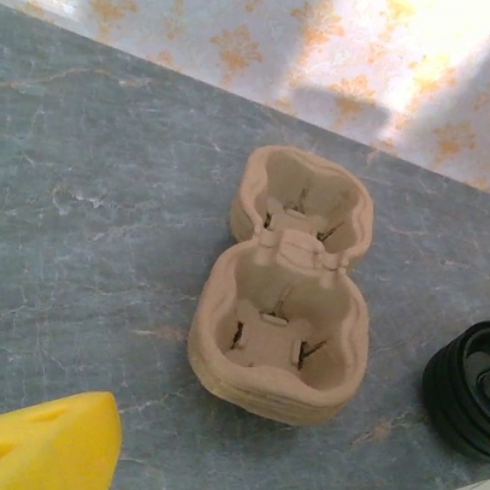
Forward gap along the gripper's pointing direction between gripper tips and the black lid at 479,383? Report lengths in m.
~0.194 m
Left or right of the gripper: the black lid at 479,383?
right
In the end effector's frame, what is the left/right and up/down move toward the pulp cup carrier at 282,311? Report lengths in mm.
17 mm to the left, 116 mm down
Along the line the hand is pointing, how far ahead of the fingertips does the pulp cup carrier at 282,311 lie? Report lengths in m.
~0.206 m
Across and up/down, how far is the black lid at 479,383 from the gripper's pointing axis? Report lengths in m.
0.126 m to the right, 0.170 m down
